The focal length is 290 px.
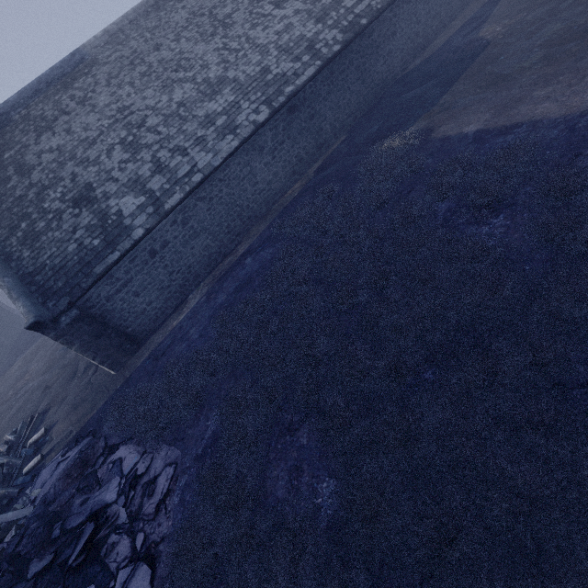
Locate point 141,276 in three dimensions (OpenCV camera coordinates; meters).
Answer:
(-5.80, -0.68, 11.15)

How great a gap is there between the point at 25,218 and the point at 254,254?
859cm

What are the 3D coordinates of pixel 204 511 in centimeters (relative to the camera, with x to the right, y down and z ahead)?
(-153, 371, 502)

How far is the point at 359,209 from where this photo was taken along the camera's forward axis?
9094mm

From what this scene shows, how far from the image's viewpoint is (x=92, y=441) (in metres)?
8.57

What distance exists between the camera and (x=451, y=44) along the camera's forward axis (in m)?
13.9

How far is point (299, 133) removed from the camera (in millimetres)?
13055

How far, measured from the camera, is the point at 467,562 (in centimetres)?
296

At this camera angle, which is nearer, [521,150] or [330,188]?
[521,150]

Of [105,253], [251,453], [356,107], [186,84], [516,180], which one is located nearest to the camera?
[251,453]

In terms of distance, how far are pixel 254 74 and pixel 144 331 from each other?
1167 cm

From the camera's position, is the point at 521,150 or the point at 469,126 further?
the point at 469,126

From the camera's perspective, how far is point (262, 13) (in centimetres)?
1353

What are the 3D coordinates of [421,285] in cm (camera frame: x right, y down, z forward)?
(244, -17, 565)

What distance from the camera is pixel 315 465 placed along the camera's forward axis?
483cm

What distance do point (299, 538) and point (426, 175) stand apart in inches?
346

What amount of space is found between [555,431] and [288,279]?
609 centimetres

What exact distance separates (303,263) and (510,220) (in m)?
4.83

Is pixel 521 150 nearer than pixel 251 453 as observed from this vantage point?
No

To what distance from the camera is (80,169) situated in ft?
37.5

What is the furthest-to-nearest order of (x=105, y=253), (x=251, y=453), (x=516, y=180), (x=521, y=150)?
(x=105, y=253), (x=521, y=150), (x=516, y=180), (x=251, y=453)

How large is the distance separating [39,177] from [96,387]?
8407 millimetres

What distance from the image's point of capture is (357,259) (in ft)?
23.4
